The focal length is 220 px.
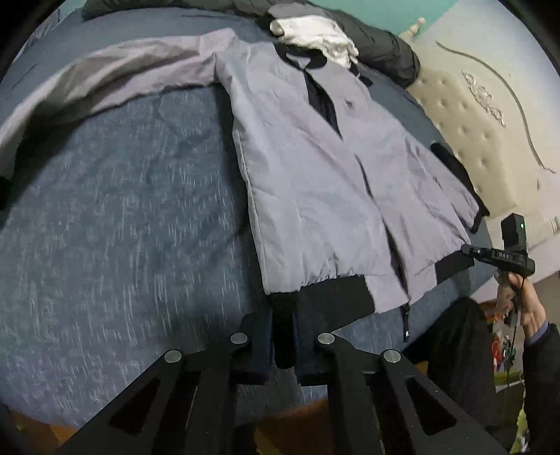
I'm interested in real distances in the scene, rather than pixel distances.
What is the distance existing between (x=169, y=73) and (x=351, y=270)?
0.344 m

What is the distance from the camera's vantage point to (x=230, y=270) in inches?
7.16

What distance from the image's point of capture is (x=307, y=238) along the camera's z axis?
0.183 metres

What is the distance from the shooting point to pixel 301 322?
0.279 feet

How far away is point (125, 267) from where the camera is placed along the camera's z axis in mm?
142

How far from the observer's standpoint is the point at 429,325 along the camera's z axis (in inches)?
10.60

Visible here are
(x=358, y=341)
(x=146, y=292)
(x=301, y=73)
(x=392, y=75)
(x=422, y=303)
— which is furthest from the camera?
(x=392, y=75)

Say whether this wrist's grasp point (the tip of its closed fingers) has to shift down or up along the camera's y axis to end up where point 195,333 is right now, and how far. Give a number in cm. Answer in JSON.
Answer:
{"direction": "down", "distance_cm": 4.1}

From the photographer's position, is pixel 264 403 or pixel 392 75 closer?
pixel 264 403

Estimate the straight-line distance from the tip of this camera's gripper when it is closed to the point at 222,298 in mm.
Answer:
64

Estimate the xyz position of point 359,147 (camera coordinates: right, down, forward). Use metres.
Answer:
(0.139, -0.158, 0.340)

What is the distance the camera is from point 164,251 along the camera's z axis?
0.542ft

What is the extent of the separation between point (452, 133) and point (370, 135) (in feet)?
2.679

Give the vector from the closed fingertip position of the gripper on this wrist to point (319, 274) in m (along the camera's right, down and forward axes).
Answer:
(0.032, -0.004, 0.043)

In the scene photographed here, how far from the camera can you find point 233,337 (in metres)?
0.074

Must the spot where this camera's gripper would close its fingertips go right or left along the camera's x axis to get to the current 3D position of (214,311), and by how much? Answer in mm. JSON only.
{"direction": "left", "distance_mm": 54}

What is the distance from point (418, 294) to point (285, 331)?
24.8 cm

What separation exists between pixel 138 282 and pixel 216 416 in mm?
143

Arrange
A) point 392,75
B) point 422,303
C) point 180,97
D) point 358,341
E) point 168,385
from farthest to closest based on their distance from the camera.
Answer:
point 392,75
point 422,303
point 180,97
point 358,341
point 168,385

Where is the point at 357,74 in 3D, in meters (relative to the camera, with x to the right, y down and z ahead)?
(0.275, -0.581, 0.568)

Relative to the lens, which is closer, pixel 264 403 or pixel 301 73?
pixel 264 403

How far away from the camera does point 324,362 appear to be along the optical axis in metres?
0.064

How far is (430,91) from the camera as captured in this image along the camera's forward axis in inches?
29.62

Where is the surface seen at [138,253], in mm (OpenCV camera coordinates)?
(-119, 14, 153)

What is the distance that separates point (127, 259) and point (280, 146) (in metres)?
0.190

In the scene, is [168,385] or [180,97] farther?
[180,97]

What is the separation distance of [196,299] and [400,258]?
0.248 meters
